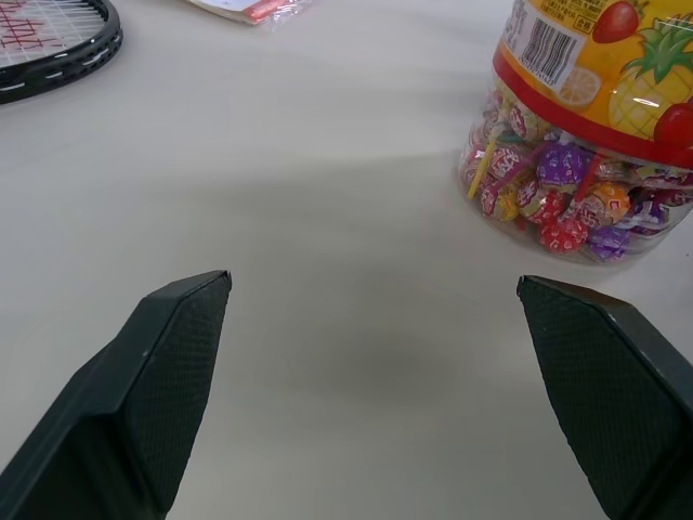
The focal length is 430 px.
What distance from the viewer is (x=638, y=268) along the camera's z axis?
24.5cm

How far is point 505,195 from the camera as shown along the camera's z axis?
0.235m

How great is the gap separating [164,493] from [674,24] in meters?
0.205

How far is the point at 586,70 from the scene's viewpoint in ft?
0.563

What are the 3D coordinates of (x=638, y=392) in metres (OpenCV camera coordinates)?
(0.044, 0.020, 0.062)

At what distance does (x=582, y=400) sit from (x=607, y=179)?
161mm

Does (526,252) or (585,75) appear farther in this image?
(526,252)

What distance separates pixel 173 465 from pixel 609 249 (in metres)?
0.237

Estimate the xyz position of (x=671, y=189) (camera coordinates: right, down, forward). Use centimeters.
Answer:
(15.5, -3.4, 19.5)

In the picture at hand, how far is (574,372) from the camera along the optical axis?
7.8 cm

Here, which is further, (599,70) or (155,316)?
(599,70)

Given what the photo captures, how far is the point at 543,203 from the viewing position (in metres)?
0.221

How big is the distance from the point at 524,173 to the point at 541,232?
0.035 metres

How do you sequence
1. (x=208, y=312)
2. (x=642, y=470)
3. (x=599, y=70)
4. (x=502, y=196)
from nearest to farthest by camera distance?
(x=642, y=470) < (x=208, y=312) < (x=599, y=70) < (x=502, y=196)

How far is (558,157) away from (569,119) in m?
0.022

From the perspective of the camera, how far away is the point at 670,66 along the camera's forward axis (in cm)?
15.4

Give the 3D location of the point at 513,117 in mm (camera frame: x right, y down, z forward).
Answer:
(86, -72, 212)

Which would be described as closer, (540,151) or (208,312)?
(208,312)

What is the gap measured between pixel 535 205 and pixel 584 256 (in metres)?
0.043

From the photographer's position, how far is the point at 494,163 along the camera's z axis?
0.234 m

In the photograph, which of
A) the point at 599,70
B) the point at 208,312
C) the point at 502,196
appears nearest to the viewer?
the point at 208,312

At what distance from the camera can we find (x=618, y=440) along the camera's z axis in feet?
0.215

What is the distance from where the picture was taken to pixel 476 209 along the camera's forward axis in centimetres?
26.0
